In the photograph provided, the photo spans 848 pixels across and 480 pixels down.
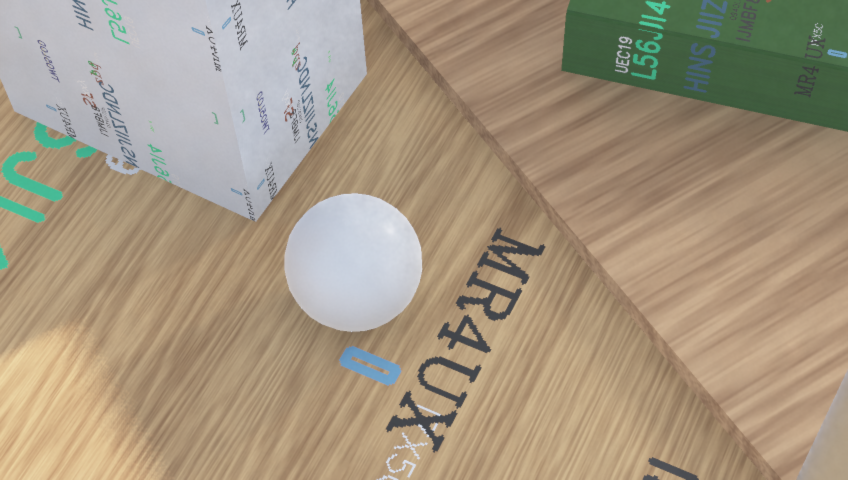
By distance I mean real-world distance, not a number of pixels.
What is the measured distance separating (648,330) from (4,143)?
0.22 meters

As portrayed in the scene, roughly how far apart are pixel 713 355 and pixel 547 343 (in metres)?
0.05

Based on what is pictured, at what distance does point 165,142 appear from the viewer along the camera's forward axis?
0.42m

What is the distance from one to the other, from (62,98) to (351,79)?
0.09m

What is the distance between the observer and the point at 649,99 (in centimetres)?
44.3

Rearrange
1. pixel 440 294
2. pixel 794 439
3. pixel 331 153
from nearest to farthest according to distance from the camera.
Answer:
pixel 794 439 < pixel 440 294 < pixel 331 153

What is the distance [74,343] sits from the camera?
0.41 metres

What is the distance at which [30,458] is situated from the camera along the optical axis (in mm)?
386

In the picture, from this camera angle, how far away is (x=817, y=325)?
39.4 cm

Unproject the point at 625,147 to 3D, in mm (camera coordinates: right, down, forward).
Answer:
(64, -29, 433)

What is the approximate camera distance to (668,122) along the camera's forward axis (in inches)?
17.24

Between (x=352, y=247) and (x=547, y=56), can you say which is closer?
(x=352, y=247)

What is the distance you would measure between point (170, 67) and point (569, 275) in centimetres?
13.3

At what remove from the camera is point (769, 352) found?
0.39 metres

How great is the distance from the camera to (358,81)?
458 millimetres

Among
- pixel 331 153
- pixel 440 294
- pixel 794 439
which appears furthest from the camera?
pixel 331 153

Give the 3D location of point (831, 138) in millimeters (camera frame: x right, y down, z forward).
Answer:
(128, -32, 432)

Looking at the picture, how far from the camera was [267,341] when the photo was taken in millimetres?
406

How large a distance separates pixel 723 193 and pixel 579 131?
50 millimetres

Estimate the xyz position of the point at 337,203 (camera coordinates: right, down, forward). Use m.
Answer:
(-0.024, -0.010, 0.387)

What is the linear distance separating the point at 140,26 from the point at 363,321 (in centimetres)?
10.2
